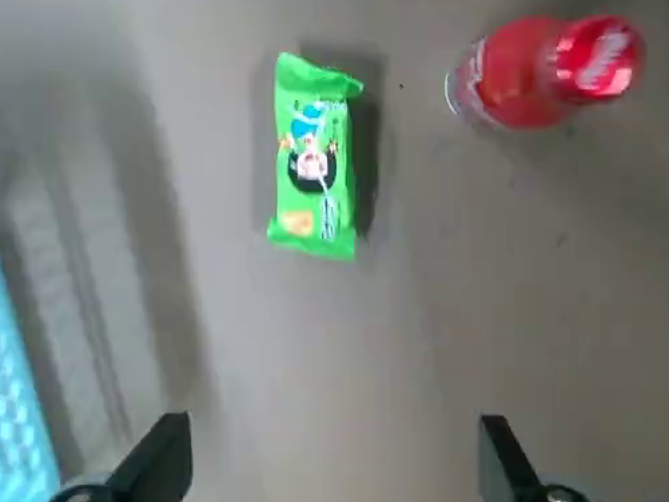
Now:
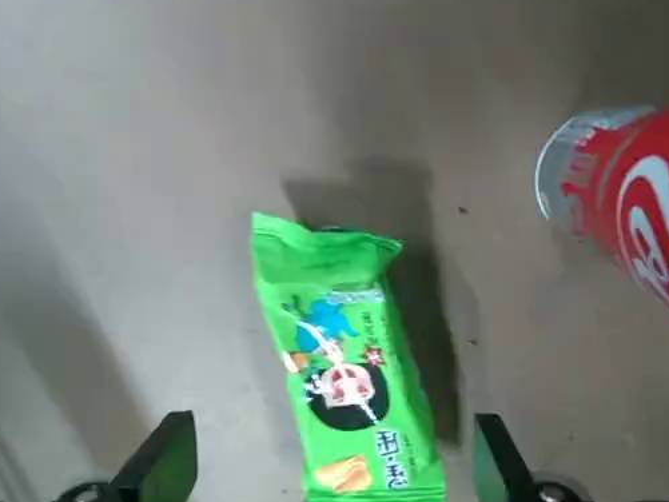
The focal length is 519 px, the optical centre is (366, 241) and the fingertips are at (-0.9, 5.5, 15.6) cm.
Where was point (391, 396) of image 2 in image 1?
[337, 175]
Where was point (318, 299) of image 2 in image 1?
[309, 105]
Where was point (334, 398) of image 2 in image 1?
[303, 170]
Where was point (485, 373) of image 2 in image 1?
[394, 189]
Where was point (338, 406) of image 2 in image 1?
[304, 178]
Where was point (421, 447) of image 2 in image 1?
[345, 213]
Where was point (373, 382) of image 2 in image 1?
[328, 164]
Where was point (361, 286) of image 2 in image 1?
[336, 100]
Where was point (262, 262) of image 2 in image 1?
[281, 79]
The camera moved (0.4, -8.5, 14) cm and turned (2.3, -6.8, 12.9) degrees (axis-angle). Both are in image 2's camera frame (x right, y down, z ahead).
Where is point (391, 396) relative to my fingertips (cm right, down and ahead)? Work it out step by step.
In image 1: (337, 175)
Lens distortion: small
Corrected for the turn = (337, 175) rotated by (-2.3, 6.8, -12.9) degrees = (387, 197)
Shift in y = 197 - 396 = -199 px
Pixels from centre = 197 - 241 = -44 px
Depth = (focal length * move down - pixels from centre * move ahead) / shift = (519 * (-8.5) - (-44) * 14) / (-199) = (-4411.5 - (-616)) / (-199) = -3795.5 / (-199) = 19.1 cm
Right of the camera = (x - centre x) * depth / focal length = (391 - 366) * 19.1 / 519 = 0.9 cm
Down from the camera = (y - centre y) * depth / focal length = (396 - 241) * 19.1 / 519 = 5.7 cm
From the fingertips = (right, down, depth) - fingertips = (0.9, 5.7, 19.1) - (-0.9, 5.5, 15.6) = (1.8, 0.2, 3.5) cm
Between the fingers? no
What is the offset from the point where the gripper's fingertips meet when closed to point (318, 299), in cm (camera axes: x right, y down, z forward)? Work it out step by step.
In image 1: (309, 105)
Lens distortion: small
Corrected for the turn = (309, 105) rotated by (-2.3, 6.8, -12.9) degrees = (345, 137)
Shift in y = 137 - 299 = -162 px
Pixels from centre = 137 - 241 = -104 px
Depth = (focal length * move down - pixels from centre * move ahead) / shift = (519 * (-8.5) - (-104) * 14) / (-162) = (-4411.5 - (-1456)) / (-162) = -2955.5 / (-162) = 18.2 cm
Right of the camera = (x - centre x) * depth / focal length = (318 - 366) * 18.2 / 519 = -1.7 cm
Down from the camera = (y - centre y) * depth / focal length = (299 - 241) * 18.2 / 519 = 2.0 cm
From the fingertips = (right, down, depth) - fingertips = (-1.7, 2.0, 18.2) - (-0.9, 5.5, 15.6) = (-0.8, -3.5, 2.6) cm
Between the fingers? no
